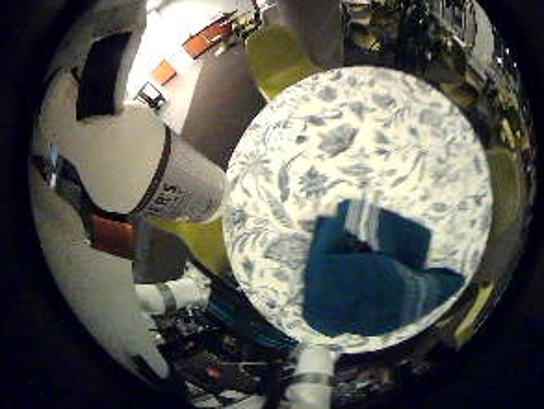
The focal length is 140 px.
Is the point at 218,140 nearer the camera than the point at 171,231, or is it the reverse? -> point at 171,231
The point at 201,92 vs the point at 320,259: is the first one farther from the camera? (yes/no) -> Yes
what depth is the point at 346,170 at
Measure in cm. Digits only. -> 30.0
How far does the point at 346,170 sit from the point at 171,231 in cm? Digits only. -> 100.1
